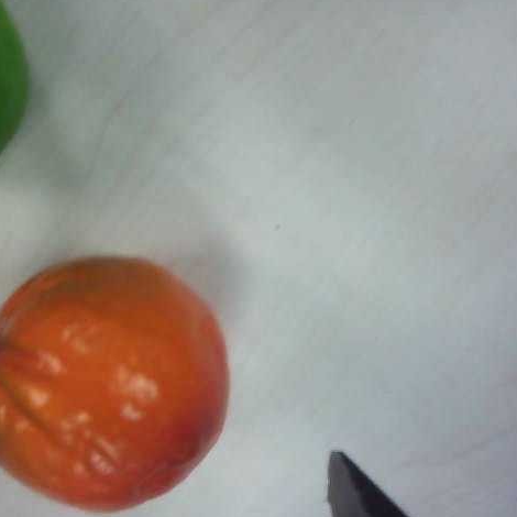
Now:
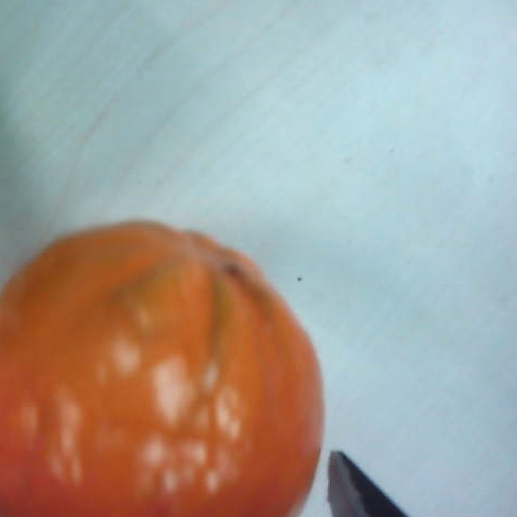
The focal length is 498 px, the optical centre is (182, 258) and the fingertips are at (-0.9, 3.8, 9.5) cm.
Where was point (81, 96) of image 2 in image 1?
[103, 90]
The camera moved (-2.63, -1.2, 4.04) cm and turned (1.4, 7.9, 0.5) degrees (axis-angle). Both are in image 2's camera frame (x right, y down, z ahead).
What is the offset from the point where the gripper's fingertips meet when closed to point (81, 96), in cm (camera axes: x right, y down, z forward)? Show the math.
Same point in image 1: (103, 90)
Lens distortion: small
With the camera's turn undone = (103, 90) rotated by (-1.4, -7.9, -0.5) degrees = (30, 99)
Shift in x = 30 - 81 = -51 px
Pixels from centre = 30 - 182 = -152 px
Depth = (focal length · move right - pixels from centre · move ahead) / shift = (498 · (-2.63) - (-152) · 4.04) / (-51) = (-1309.74 - (-614.08)) / (-51) = -695.66 / (-51) = 13.6 cm
Right of the camera = (x - centre x) · depth / focal length = (81 - 182) · 13.6 / 498 = -2.8 cm
Down from the camera = (y - centre y) · depth / focal length = (96 - 258) · 13.6 / 498 = -4.4 cm
Offset = (right, down, depth) - fingertips = (-2.8, -4.4, 13.6) - (-0.9, 3.8, 9.5) = (-1.9, -8.2, 4.1) cm
Would closing now pinch that exact spot? no
